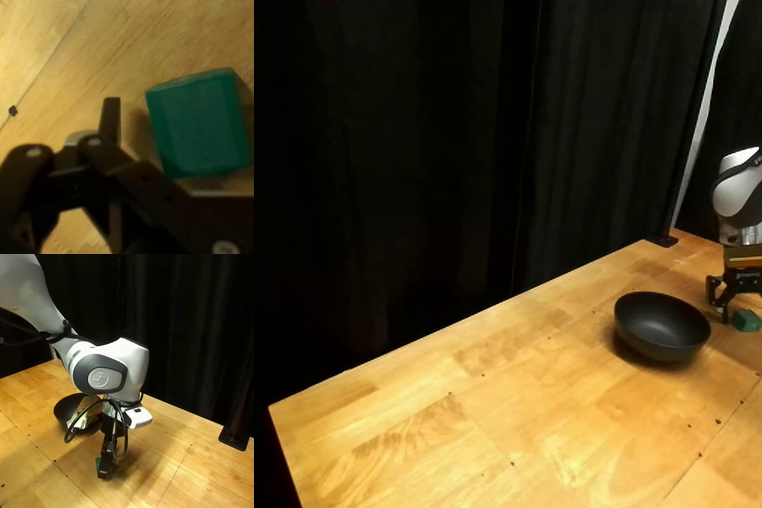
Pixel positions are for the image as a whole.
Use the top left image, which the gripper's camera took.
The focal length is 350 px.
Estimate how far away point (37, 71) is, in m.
0.203
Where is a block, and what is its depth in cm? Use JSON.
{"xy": [199, 124], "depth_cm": 15.8}
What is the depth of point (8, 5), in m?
0.202
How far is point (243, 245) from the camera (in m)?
0.069
